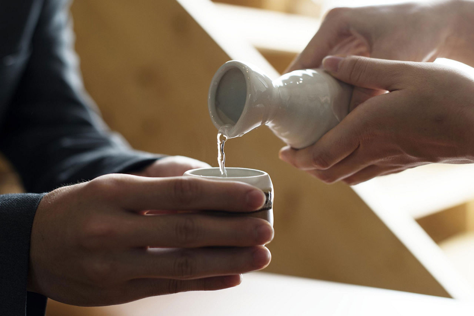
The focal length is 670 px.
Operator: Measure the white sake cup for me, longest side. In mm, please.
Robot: 49 mm or so.
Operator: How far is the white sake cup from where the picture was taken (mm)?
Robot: About 358 mm.
